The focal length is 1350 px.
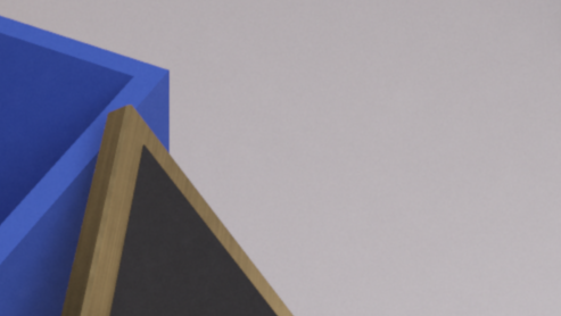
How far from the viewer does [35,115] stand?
43.8cm

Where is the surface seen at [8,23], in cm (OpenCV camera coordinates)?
(-8.6, -4.2, 42.5)

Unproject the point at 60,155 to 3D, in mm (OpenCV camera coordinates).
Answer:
(-72, -1, 444)

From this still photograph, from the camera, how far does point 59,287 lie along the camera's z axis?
15.19 inches

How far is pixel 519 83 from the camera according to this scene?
698 mm

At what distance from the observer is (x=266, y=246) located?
0.598m

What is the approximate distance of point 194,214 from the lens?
387 millimetres

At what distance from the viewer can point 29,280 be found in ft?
1.198

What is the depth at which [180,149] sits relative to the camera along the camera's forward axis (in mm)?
644

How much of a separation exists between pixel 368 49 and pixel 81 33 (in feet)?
0.496

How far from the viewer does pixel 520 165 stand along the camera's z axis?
0.649 m

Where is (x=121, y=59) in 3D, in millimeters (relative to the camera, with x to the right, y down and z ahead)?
(-49, -30, 414)

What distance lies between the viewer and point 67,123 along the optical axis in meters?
0.434
